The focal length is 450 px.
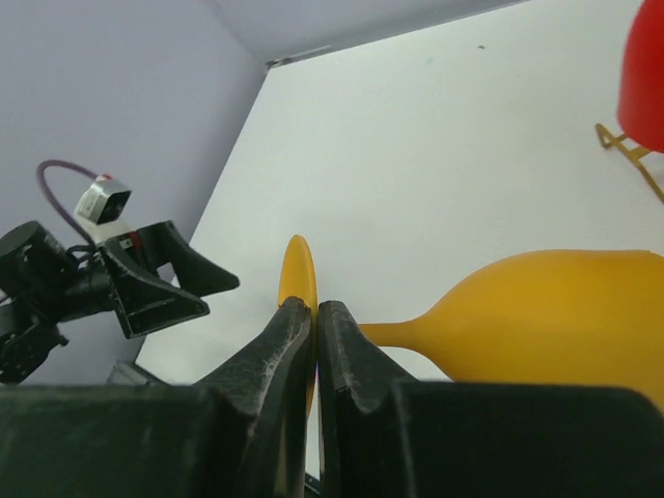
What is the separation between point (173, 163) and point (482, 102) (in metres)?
0.640

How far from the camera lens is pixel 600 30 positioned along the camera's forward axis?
54.5 centimetres

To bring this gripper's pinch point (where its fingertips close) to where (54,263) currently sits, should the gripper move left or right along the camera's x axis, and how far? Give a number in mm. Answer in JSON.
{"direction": "left", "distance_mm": 288}

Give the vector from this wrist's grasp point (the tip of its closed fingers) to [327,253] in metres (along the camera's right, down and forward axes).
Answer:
(-0.002, -0.011, 0.522)

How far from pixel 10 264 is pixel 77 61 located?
1.692 ft

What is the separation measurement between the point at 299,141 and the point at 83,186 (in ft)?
1.344

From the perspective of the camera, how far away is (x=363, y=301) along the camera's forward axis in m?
0.596

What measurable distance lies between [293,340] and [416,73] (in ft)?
2.287

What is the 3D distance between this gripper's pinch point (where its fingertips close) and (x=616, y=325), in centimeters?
11.7

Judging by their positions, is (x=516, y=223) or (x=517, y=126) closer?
(x=516, y=223)

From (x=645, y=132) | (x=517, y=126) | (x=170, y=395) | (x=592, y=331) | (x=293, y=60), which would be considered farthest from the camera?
(x=293, y=60)

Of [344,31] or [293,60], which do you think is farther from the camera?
[293,60]

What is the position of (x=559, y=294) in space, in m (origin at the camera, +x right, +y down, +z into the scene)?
(0.089, 0.018, 0.176)

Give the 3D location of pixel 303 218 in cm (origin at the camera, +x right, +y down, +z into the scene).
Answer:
(-4.7, -5.0, 73.8)

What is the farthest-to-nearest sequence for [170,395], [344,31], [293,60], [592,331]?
1. [293,60]
2. [344,31]
3. [592,331]
4. [170,395]

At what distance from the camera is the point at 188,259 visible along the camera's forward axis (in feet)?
1.748

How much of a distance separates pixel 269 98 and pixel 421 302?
63.0cm

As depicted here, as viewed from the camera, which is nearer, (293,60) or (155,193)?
(155,193)

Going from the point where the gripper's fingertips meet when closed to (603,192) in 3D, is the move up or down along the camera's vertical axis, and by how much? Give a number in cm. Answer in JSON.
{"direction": "up", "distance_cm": 7.6}

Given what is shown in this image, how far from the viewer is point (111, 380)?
890 mm

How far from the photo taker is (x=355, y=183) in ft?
2.290

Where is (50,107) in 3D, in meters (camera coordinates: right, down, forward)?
(-0.493, -0.248, 0.766)

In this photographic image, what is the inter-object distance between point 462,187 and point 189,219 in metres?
0.637

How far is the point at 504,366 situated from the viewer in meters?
0.172

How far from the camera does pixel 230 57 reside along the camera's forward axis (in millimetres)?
1019

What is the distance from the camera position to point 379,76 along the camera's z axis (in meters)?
0.772

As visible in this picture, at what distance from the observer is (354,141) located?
29.08 inches
